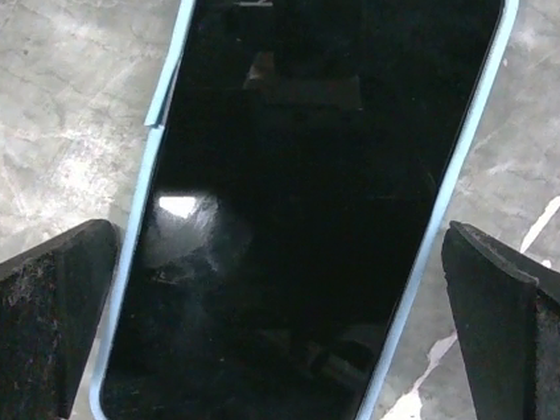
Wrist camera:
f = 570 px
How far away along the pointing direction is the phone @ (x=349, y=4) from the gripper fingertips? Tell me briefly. Roughly 1.3 inches ahead of the tips.
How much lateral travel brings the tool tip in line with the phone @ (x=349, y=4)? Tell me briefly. 0.7 inches right, more or less.
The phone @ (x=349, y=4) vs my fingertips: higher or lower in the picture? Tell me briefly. The phone @ (x=349, y=4) is higher in the picture.
